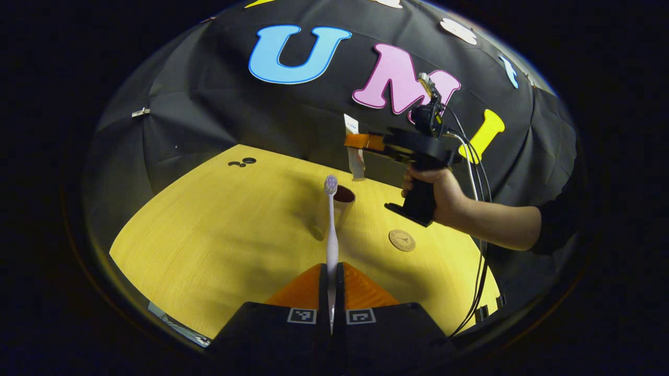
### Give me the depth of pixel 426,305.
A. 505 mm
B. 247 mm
B. 247 mm

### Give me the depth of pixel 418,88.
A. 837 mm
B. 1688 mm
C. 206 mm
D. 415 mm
D. 415 mm

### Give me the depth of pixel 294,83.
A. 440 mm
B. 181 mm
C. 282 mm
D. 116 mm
A. 440 mm

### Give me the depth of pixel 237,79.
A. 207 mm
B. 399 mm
B. 399 mm

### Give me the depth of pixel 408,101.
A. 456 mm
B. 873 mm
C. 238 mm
A. 456 mm

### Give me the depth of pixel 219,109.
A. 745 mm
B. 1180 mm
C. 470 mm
C. 470 mm

